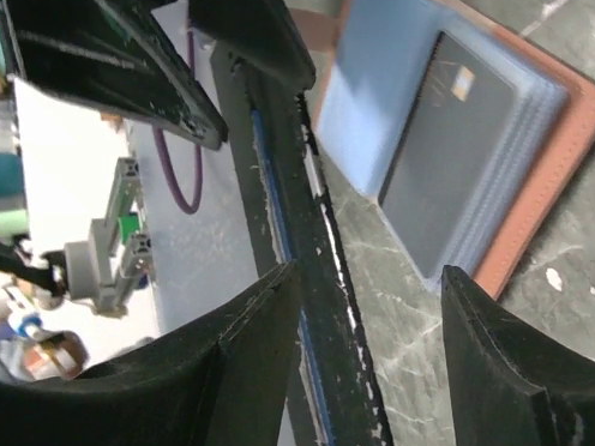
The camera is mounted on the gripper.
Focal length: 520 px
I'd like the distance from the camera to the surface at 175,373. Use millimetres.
75 millimetres
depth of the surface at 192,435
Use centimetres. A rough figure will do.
7 centimetres
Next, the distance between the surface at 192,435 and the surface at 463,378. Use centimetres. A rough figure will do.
5 centimetres
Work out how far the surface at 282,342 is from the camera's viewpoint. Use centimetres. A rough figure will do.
13 centimetres
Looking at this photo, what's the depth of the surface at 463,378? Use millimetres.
100 millimetres
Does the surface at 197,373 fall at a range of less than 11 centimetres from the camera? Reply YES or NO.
YES
